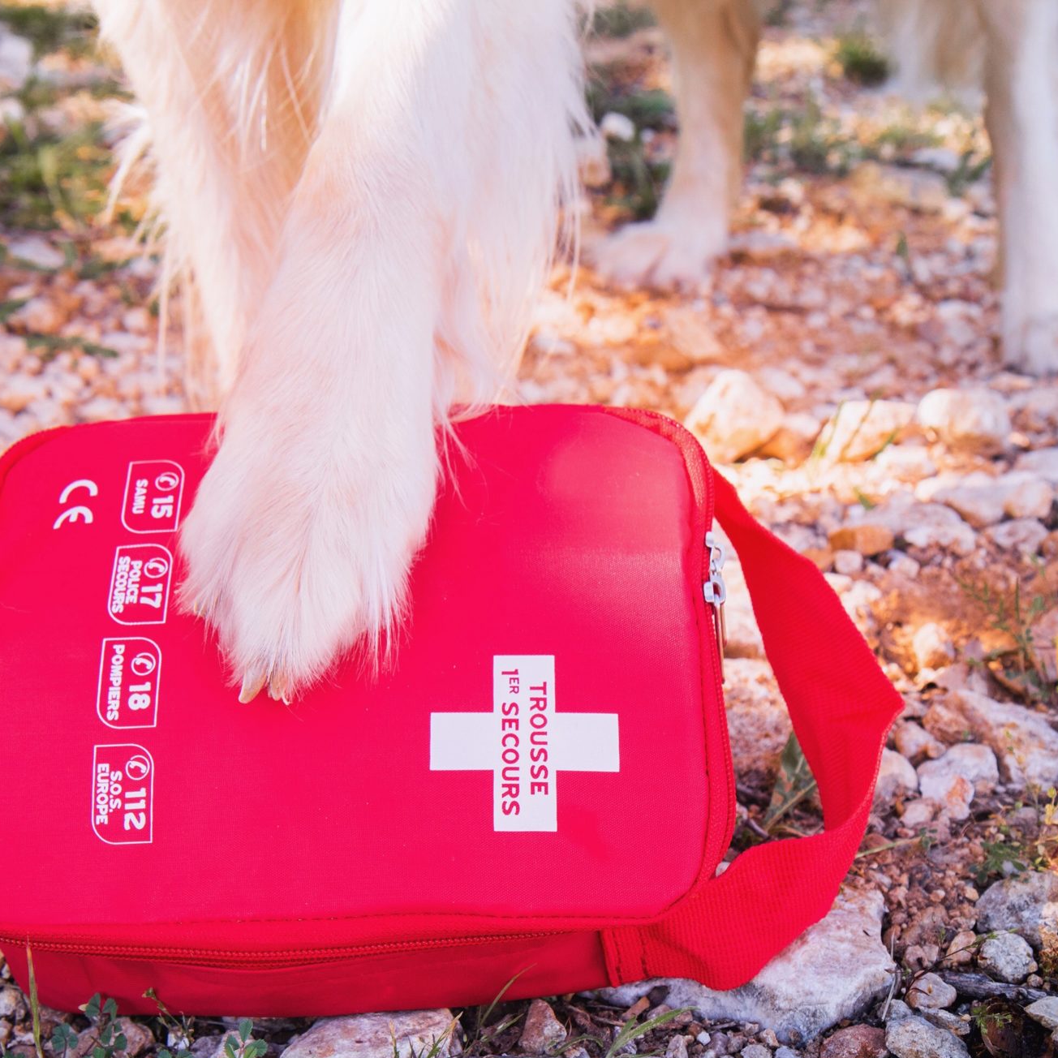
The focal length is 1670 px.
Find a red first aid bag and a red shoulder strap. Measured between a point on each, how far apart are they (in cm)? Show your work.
Red first aid bag: pixel (397, 763), depth ≈ 43.1 cm
Red shoulder strap: pixel (834, 756), depth ≈ 46.8 cm
Difference in the image plane ≈ 12.2 cm
Depth difference = 46.8 − 43.1 = 3.7 cm
Straight-line distance = √(difference in the image plane² + depth difference²) = √(12.2² + 3.7²) = 12.7 cm
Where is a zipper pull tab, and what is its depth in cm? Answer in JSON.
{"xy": [716, 589], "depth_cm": 46.5}
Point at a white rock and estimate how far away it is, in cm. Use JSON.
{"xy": [806, 975], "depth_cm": 45.1}
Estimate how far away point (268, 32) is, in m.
0.567
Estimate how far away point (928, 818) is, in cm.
49.7
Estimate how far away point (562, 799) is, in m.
0.427
